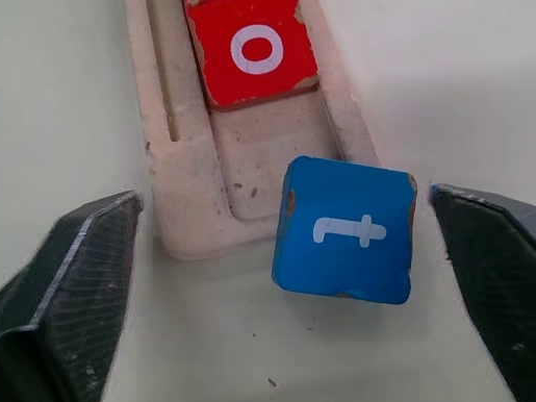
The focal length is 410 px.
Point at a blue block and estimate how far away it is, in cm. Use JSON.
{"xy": [343, 240], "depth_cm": 9.4}
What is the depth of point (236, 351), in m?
0.10
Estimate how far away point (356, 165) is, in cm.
10.0
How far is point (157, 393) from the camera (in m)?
0.09
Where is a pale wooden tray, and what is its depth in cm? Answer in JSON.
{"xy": [219, 162], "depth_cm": 11.2}
